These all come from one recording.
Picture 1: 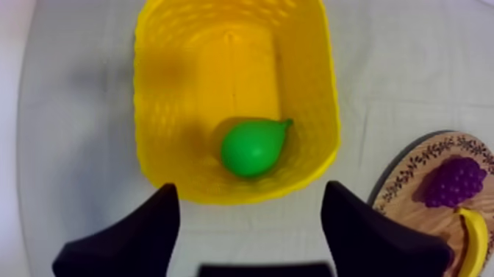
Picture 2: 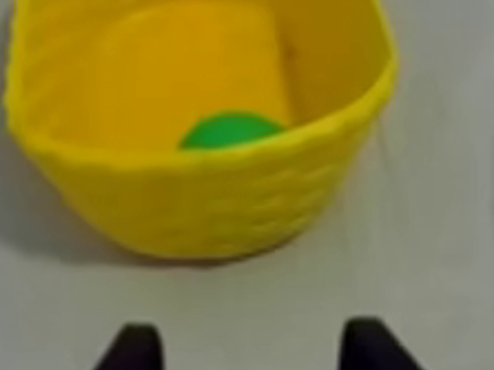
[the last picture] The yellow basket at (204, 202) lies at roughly 41 centimetres from the camera.
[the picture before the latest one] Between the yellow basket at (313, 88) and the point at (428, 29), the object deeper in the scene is the point at (428, 29).
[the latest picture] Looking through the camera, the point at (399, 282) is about 47 centimetres away.
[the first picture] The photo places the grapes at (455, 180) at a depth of 33 centimetres.
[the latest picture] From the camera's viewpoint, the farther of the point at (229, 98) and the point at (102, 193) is the point at (229, 98).
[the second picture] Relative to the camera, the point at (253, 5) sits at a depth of 58 centimetres.
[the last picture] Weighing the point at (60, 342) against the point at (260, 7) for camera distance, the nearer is the point at (60, 342).
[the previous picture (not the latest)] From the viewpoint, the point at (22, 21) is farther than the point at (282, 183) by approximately 7 centimetres.
